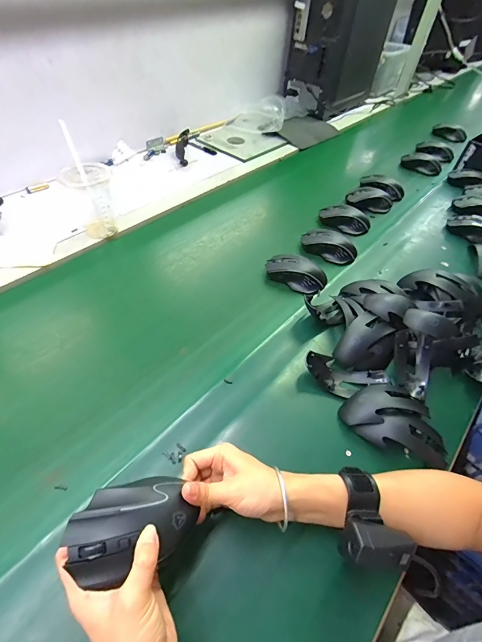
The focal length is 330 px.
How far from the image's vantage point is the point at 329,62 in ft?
3.629

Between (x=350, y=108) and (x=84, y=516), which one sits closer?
(x=84, y=516)

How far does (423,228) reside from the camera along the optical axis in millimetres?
783

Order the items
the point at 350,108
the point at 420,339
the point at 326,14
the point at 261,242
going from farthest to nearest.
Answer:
the point at 350,108
the point at 326,14
the point at 261,242
the point at 420,339

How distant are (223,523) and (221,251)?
0.493 meters

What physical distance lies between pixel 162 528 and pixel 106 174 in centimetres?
60.1

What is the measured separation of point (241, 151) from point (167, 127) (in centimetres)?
23.2

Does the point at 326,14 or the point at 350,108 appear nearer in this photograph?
the point at 326,14

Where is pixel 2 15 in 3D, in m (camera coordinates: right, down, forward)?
(-0.435, -0.558, 0.603)

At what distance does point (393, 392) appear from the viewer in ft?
1.513

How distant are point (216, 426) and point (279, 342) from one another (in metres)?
0.173

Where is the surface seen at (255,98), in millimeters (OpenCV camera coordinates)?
(47, -744, 1108)

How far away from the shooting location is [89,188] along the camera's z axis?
0.623m

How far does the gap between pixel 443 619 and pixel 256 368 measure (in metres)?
0.925

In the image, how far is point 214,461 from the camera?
358 millimetres

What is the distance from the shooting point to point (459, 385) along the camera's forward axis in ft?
1.678

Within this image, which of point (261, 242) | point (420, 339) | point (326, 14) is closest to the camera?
point (420, 339)

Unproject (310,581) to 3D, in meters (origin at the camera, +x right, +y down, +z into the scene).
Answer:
(0.073, 0.275, 0.349)

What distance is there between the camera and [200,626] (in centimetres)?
32.1

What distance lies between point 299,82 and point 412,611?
1393 millimetres

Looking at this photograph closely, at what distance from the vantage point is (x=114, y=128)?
86.9cm

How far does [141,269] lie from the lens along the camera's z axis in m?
0.769

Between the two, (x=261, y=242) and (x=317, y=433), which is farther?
(x=261, y=242)
